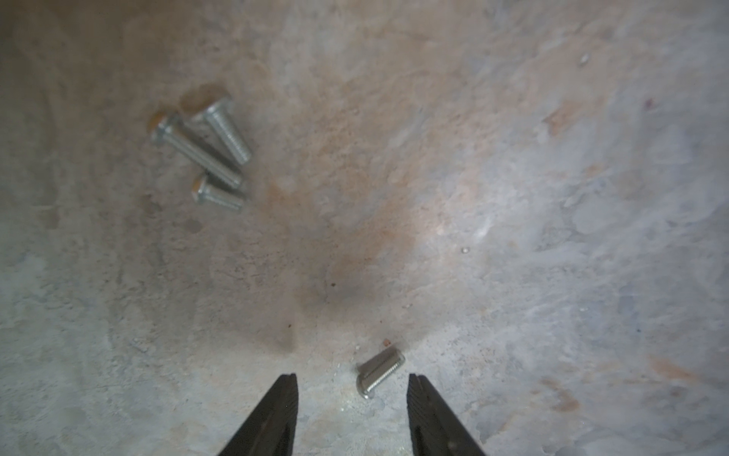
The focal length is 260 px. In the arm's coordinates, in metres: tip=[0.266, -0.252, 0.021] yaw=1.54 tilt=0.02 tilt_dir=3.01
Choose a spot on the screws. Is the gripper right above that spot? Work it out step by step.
Screws: at (221, 134)
Going straight down, the gripper lands at: (357, 360)
Offset right in the image ~ -0.035 m
Offset up in the image ~ 0.080 m
Image right, in the arm's axes = (cos(yaw), sin(yaw)) = (cos(1.54), sin(1.54)) = (0.031, 1.000)
Image up, in the arm's axes = (-sin(yaw), cos(yaw)) = (-1.000, 0.031)
Move = offset right * image right + offset up * image up = -0.035 * (0.031, 1.000) + 0.080 * (-1.000, 0.031) = (-0.081, -0.033) m
New position = tip + move = (0.266, -0.252) + (-0.081, -0.033) = (0.185, -0.285) m
Distance to move = sqrt((-0.081)**2 + (-0.033)**2) = 0.087 m
Lined up (within 0.02 m)? 0.087 >= 0.02, so no
